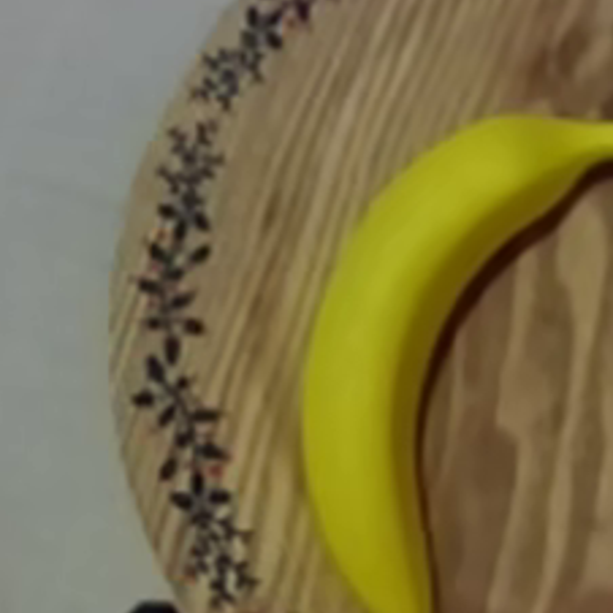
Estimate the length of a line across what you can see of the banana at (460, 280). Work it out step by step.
Physical size ≈ 13.6 cm
Opposite edges: (331, 554), (538, 118)
Apparent size = √((538 − 331)² + (554 − 118)²) = 483 px
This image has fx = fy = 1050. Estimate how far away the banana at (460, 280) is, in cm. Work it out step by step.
Depth = focal length × physical size ÷ apparent size = 1050 × 13.6 ÷ 483 = 29.6 cm
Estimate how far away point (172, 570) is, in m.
0.312
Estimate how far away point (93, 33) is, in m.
0.378
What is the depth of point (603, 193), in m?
0.307
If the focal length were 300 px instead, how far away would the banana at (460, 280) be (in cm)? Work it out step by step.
Depth = focal length × physical size ÷ apparent size = 300 × 13.6 ÷ 483 = 8.4 cm
